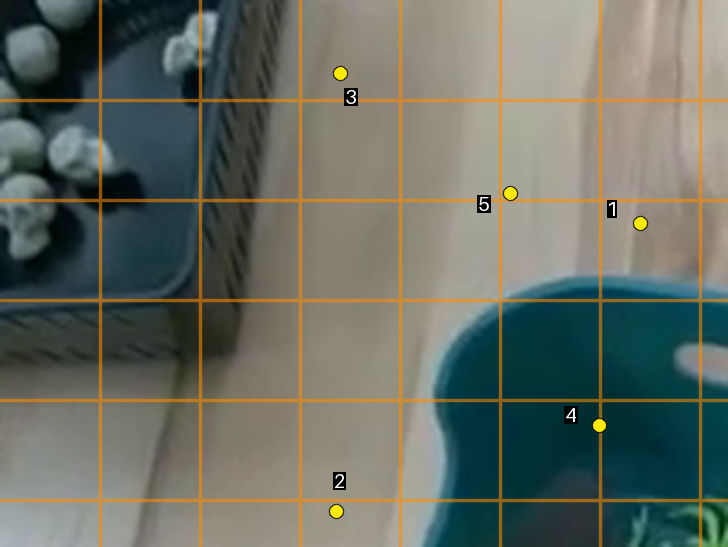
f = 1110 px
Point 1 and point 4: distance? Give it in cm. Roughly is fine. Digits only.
6

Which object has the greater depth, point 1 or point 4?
point 1

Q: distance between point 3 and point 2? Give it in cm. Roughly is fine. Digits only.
12

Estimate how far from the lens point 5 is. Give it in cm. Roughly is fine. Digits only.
26

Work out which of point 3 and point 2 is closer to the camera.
point 2

